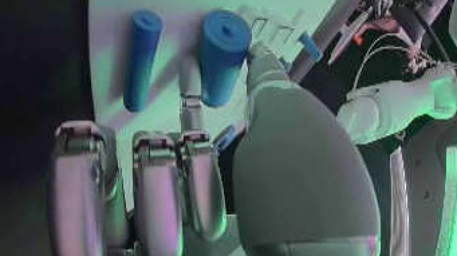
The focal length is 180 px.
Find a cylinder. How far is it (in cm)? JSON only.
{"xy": [146, 27], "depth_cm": 7.4}
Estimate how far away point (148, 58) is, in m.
0.083
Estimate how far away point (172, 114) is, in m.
0.172
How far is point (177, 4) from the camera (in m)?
0.094
